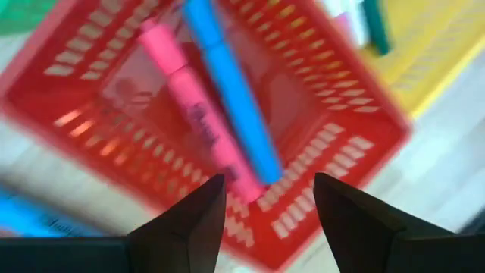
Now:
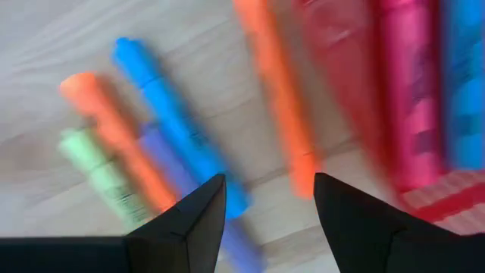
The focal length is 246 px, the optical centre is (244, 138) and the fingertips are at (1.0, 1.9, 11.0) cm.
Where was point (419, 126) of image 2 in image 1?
[224, 160]
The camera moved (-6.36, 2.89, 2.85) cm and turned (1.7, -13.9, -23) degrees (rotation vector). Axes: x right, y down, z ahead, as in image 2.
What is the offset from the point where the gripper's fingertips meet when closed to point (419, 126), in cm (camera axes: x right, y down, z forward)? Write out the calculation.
Match in image 1: (224, 160)
Lens distortion: small
Corrected for the turn = (224, 160) rotated by (-1.7, 13.9, 23) degrees = (274, 170)
Parallax in x = 274 − 419 = -145 px
Pixels from centre = 274 − 244 = 30 px
Depth = (focal length × move right − pixels from centre × move ahead) / parallax = (246 × (-6.36) − 30 × 2.85) / (-145) = (-1564.56 − 85.5) / (-145) = -1650.06 / (-145) = 11.4 cm
Right of the camera = (x − centre x) × depth / focal length = (419 − 244) × 11.4 / 246 = 8.1 cm
Down from the camera = (y − centre y) × depth / focal length = (126 − 138) × 11.4 / 246 = -0.6 cm
Offset = (right, down, depth) − fingertips = (8.1, -0.6, 11.4) − (1.0, 1.9, 11.0) = (7.1, -2.5, 0.4) cm
Between the fingers? no
